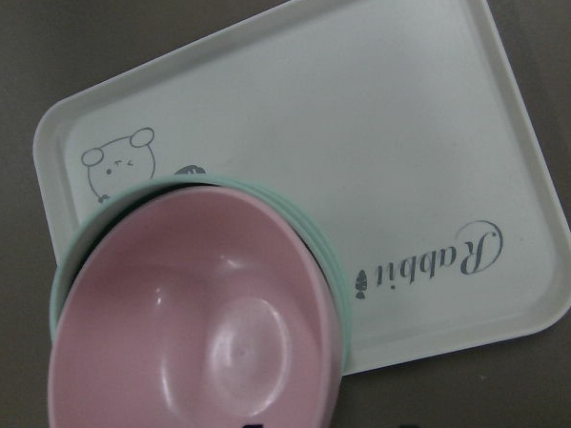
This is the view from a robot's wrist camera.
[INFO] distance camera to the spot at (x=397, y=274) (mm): 253
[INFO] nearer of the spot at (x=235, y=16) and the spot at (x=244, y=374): spot at (x=244, y=374)
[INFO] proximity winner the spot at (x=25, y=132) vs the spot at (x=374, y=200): spot at (x=374, y=200)
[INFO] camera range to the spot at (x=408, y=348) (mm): 247
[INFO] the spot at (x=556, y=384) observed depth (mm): 233
